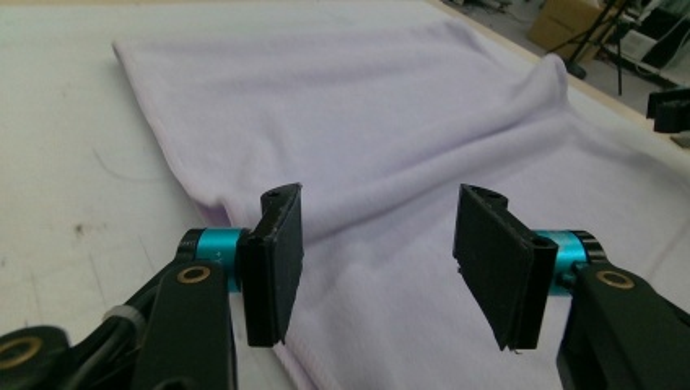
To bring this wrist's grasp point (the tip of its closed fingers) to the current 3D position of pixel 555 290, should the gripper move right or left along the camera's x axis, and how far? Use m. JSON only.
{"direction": "right", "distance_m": 0.035}

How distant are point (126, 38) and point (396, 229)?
0.260 metres

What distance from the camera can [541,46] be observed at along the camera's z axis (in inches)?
99.67

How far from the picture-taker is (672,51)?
2.484m

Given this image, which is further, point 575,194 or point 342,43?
point 342,43

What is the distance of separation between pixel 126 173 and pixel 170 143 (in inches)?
1.24

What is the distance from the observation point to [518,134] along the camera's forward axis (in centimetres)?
30.7

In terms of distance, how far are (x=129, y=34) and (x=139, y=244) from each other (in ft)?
0.697

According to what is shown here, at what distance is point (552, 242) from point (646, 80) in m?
3.373

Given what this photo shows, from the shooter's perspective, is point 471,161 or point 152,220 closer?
point 152,220

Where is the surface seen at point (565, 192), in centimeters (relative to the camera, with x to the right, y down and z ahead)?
(16.3, -0.2, 26.1)

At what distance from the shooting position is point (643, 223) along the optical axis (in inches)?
10.05

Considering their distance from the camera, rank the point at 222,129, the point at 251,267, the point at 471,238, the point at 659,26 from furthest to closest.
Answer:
the point at 659,26 > the point at 222,129 > the point at 471,238 > the point at 251,267

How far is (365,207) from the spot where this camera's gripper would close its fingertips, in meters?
0.093

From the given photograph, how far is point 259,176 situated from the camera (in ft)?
0.674

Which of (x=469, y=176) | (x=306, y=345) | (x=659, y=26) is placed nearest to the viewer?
(x=306, y=345)

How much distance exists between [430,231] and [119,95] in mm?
216

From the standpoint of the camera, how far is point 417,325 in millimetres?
162

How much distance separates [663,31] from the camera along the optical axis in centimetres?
248.3

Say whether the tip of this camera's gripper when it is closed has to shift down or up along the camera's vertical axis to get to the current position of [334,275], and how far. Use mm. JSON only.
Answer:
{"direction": "down", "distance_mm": 32}

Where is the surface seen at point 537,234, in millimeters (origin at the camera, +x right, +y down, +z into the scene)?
(41, 9, 76)

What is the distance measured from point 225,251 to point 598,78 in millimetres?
2950

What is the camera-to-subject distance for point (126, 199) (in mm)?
175

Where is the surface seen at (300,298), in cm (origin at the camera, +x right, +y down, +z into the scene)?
(-2.0, 4.6, 15.9)

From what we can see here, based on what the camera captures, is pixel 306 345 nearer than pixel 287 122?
Yes

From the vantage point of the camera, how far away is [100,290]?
0.467 ft

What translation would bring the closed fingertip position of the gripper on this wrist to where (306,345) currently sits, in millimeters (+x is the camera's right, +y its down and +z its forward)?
(-25, 55, 32)
